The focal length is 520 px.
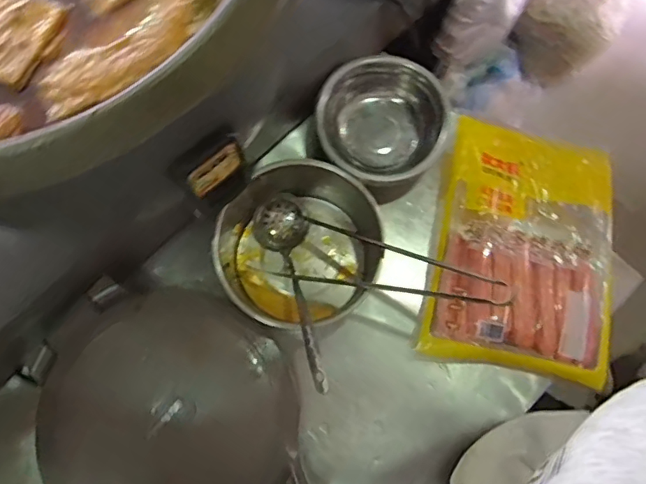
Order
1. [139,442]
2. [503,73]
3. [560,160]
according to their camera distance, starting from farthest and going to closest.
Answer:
[503,73] → [560,160] → [139,442]

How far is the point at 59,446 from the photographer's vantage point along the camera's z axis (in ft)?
1.770

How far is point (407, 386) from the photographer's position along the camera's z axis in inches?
25.67

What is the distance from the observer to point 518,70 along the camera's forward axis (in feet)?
4.730

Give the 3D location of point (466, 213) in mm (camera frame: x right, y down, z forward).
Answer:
(178, -36, 649)

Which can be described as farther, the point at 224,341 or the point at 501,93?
the point at 501,93

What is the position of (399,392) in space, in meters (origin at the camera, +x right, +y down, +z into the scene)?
(0.095, 0.188, 0.649)

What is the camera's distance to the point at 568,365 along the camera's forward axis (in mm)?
618

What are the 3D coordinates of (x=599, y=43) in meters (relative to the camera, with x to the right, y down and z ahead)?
(0.716, -0.515, 1.366)

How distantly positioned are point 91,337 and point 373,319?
1.087ft

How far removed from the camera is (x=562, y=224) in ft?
2.131

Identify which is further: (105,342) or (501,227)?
(501,227)

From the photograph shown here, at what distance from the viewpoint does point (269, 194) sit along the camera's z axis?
685 mm

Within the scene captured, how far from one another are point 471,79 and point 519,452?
1101mm

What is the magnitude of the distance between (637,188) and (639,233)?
13.0 centimetres

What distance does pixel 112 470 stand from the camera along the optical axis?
534mm

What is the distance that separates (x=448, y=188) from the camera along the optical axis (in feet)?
2.144

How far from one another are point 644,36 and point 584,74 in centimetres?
20.6

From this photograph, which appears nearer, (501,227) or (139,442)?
(139,442)

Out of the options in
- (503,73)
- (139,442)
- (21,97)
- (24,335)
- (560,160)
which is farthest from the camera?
(503,73)

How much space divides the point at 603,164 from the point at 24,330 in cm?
73.3

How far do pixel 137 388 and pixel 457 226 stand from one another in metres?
0.421

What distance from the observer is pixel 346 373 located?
64.4 cm
